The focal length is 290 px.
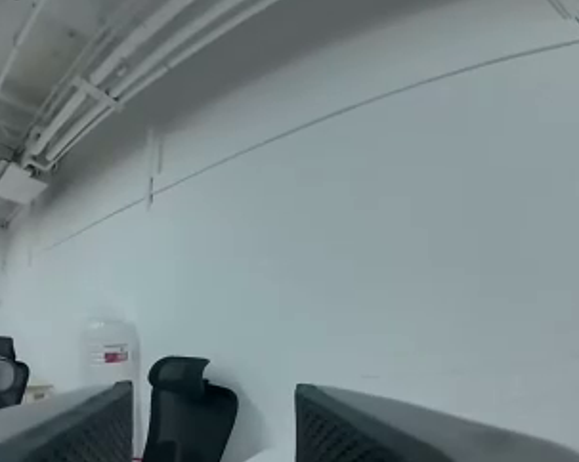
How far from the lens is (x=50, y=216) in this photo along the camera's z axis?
2982 millimetres

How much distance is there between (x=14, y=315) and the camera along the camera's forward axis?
306.2cm

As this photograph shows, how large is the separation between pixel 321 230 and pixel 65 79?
276.8 centimetres

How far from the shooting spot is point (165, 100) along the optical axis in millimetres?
2150

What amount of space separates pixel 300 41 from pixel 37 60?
2.75 metres

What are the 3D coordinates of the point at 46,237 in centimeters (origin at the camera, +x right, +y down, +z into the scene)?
(-309.3, 4.1, 287.2)

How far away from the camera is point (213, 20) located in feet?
4.37

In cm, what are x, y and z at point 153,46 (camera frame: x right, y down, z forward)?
(-79.3, -120.6, 154.4)

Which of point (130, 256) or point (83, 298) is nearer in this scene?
point (130, 256)

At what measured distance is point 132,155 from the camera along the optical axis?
2.17 metres

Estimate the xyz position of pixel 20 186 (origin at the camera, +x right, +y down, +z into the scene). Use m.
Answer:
(-3.427, -0.675, 2.695)

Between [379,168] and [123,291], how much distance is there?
1734 millimetres

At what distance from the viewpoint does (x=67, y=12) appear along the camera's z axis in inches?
69.53

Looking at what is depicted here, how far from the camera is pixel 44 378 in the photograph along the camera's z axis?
2073 millimetres

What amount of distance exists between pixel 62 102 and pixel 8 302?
392.8 cm

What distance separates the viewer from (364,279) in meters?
1.08

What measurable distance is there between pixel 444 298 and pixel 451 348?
160 millimetres

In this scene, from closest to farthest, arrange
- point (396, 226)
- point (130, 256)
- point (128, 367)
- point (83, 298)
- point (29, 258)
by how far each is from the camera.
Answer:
point (396, 226), point (128, 367), point (130, 256), point (83, 298), point (29, 258)

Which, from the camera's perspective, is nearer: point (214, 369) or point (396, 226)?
point (396, 226)

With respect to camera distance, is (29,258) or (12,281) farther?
(12,281)

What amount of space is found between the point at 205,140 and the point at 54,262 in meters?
2.44

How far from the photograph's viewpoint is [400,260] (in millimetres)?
1039

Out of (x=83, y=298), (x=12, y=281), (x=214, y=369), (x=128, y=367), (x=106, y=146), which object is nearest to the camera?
(x=214, y=369)
